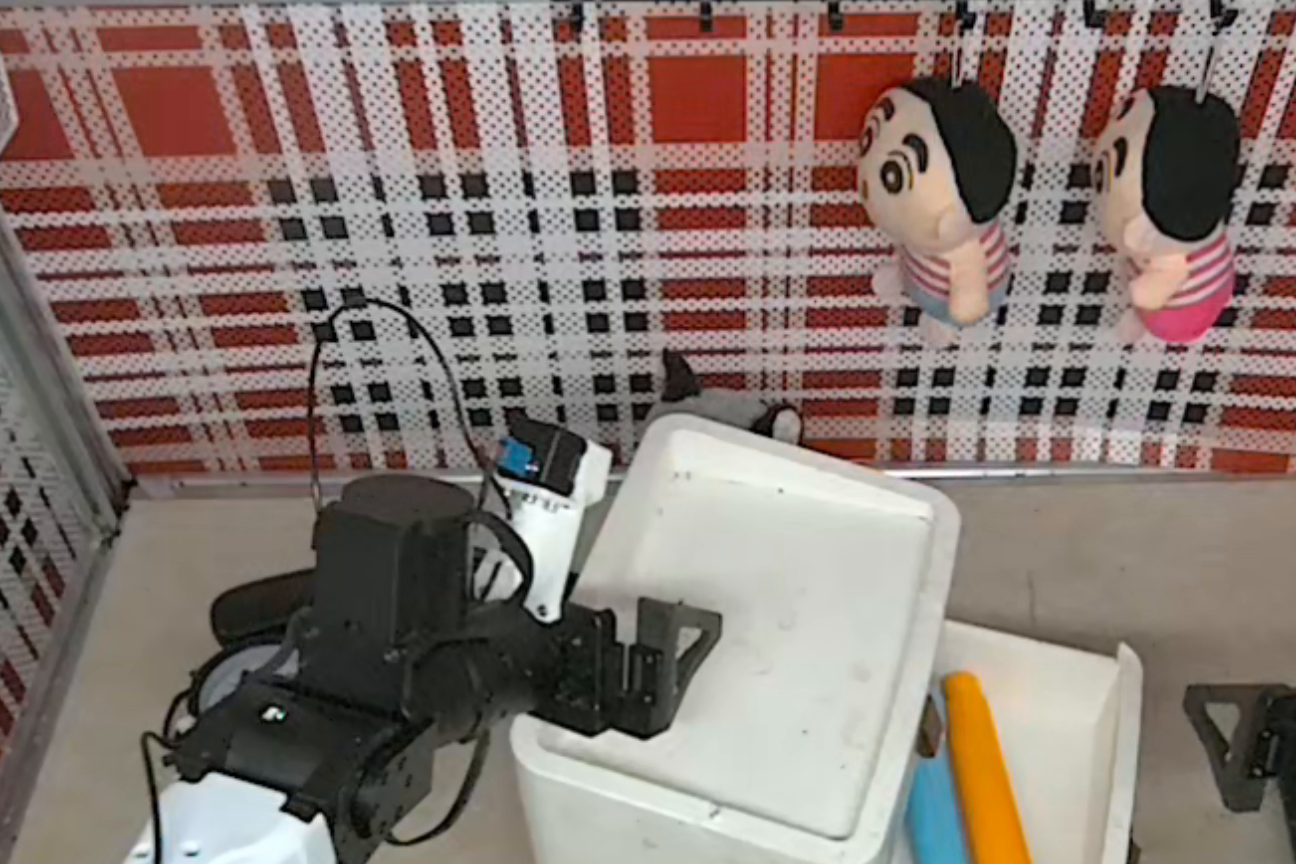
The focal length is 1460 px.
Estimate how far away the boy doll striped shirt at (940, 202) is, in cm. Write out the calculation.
Opposite edges: (940, 76), (940, 327)
Physical size ~ 16.4 cm
Apparent size = 327 - 76 = 251 px
Distance from the camera = focal length * physical size / apparent size = 1460 * 16.4 / 251 = 95.4 cm
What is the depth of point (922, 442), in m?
1.284
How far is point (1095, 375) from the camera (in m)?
1.233
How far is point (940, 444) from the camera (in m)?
1.285
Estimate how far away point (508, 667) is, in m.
0.680
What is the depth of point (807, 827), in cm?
73.8
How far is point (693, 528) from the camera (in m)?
0.883
